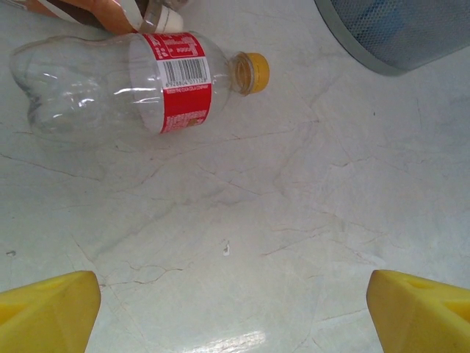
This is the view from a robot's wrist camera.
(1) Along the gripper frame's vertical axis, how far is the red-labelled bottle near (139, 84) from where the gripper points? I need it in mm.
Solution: Go 49 millimetres up.
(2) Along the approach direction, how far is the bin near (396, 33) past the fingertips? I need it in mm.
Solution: Looks like 258 millimetres.
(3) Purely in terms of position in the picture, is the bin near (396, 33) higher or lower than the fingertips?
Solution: The bin near (396, 33) is higher in the picture.
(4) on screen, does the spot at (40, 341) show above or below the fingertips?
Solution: In the 2D image, the spot at (40, 341) is below the fingertips.
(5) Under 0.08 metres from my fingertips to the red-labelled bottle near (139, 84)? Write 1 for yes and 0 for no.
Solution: 0
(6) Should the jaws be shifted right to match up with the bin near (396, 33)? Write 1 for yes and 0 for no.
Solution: 1
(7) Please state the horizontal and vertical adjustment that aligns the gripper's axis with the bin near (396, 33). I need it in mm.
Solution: It's 170 millimetres right and 77 millimetres up.
